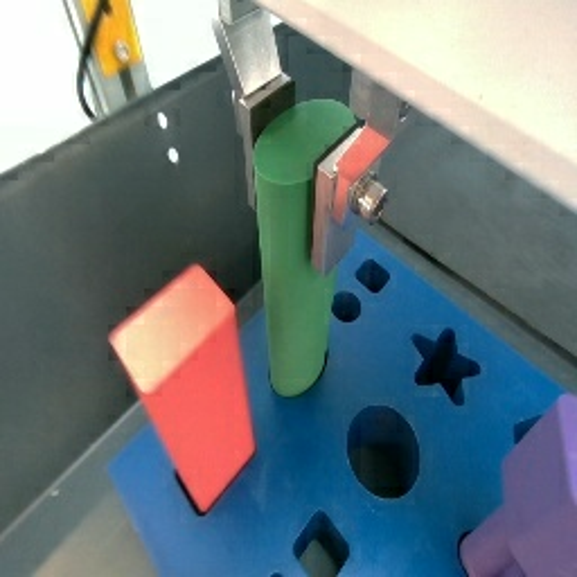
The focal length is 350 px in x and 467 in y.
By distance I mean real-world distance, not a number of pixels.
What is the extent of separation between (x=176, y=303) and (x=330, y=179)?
71 mm

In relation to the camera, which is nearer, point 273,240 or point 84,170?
point 273,240

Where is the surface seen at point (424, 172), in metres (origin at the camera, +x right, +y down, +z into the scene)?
(0.144, -0.088, 0.353)

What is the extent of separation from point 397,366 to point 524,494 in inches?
4.66

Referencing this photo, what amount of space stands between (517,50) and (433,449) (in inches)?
7.47

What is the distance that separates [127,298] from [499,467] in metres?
0.26

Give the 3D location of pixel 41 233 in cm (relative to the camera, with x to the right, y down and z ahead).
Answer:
(-14.6, -2.5, 21.2)

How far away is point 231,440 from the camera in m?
0.19

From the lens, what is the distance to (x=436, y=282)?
34.2 cm

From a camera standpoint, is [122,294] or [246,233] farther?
[246,233]

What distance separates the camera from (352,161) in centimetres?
10.9

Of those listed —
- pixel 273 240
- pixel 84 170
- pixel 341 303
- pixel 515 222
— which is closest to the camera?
pixel 273 240

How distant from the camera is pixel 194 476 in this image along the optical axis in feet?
0.58

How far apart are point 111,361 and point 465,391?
251mm

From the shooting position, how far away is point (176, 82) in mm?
245

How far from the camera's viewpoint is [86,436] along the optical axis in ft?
0.86

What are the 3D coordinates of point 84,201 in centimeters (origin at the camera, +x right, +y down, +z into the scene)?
(-12.7, -4.2, 22.4)

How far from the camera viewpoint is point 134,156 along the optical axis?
0.24 meters

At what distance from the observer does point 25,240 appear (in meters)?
0.21

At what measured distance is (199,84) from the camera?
0.26 m

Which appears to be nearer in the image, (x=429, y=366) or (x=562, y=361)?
(x=429, y=366)

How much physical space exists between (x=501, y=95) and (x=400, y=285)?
0.731 ft

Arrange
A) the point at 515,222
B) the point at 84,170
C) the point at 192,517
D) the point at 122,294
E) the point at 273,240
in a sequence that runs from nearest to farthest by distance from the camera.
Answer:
1. the point at 273,240
2. the point at 192,517
3. the point at 84,170
4. the point at 122,294
5. the point at 515,222
